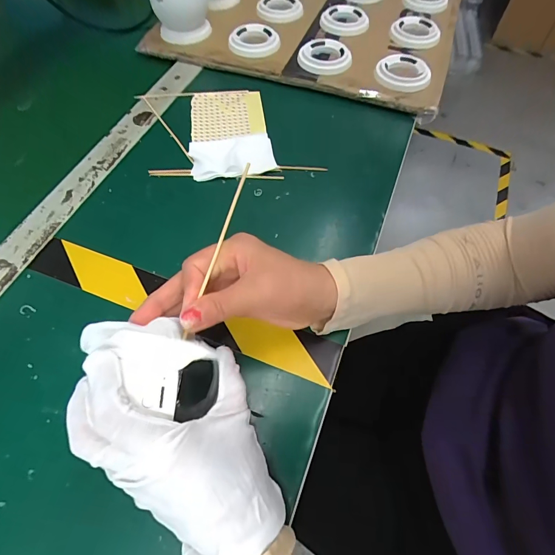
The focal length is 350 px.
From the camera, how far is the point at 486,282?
0.996 feet

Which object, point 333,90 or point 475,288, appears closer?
point 475,288

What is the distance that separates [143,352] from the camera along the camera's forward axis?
206 mm

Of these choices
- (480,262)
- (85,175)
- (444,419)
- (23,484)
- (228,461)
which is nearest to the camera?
(228,461)

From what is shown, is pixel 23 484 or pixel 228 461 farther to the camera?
pixel 23 484

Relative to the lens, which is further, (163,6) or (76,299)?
(163,6)

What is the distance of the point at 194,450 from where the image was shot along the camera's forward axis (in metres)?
0.195

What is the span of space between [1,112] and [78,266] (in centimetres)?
67.9

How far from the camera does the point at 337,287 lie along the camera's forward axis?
254 mm

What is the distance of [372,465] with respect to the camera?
0.464 m

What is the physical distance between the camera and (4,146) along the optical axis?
32.70 inches

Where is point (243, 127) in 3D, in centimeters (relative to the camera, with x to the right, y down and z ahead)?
(-4.3, -18.6, 44.2)

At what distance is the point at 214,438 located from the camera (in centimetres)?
20.5

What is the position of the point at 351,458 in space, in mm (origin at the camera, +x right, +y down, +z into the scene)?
(98, 241, 472)

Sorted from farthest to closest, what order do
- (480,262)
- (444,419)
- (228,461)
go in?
(444,419), (480,262), (228,461)

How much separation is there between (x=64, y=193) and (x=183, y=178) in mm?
126

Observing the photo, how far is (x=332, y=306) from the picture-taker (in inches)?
10.10

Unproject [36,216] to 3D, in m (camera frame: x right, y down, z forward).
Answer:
(-0.248, -0.063, 0.365)

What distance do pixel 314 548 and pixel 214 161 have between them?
0.474 meters

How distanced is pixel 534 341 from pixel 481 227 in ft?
0.416

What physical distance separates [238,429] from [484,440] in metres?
0.232

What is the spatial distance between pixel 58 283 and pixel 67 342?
2.40 inches

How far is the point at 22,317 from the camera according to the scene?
30.8 centimetres
